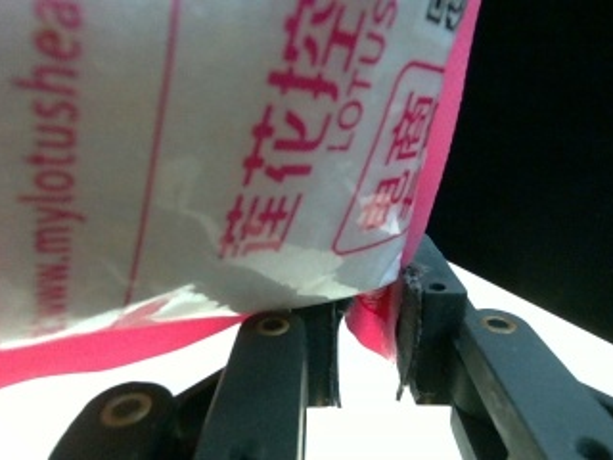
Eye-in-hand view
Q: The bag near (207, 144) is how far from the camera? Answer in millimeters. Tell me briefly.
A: The depth is 48 millimeters.
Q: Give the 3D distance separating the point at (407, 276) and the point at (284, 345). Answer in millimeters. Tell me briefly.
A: Close to 27 millimeters.
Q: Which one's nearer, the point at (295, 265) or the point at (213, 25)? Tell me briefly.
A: The closer one is the point at (213, 25).
